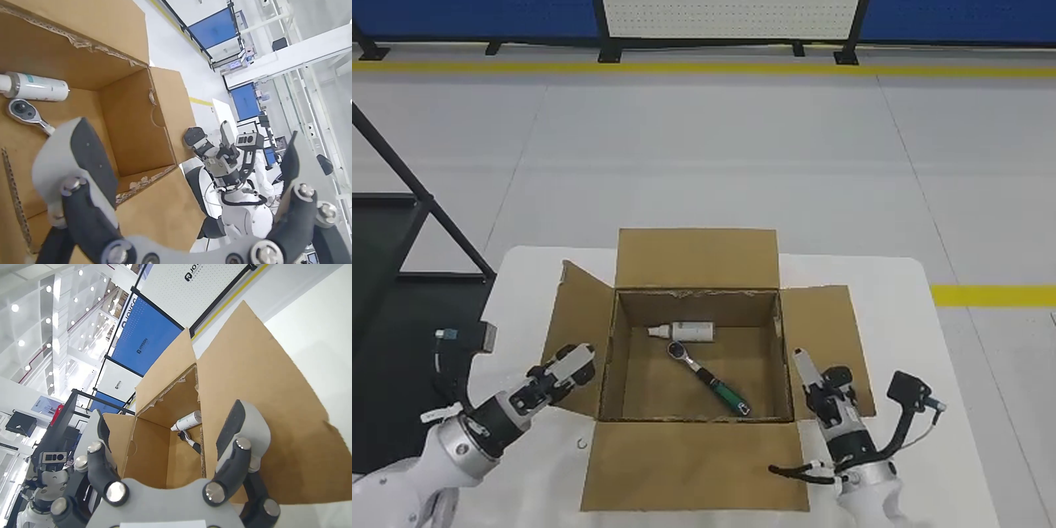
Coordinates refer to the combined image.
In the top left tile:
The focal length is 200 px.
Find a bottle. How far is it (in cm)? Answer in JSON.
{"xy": [30, 86], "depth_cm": 29.7}
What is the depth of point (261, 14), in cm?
564.6
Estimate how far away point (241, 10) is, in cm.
567.2
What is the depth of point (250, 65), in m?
6.18
